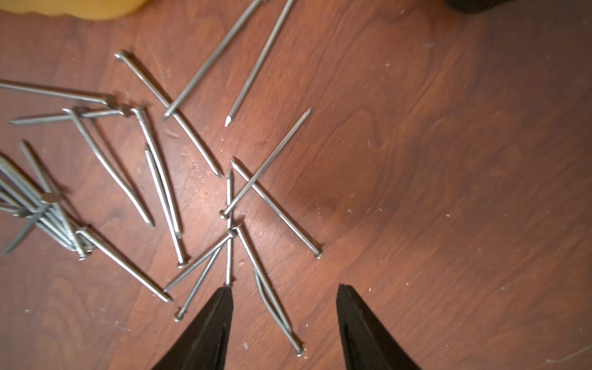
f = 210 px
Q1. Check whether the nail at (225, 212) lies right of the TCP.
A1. No

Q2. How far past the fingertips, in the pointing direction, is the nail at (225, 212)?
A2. 0.039m

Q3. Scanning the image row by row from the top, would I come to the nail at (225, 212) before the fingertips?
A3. Yes

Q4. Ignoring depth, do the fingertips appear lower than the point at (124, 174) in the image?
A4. Yes

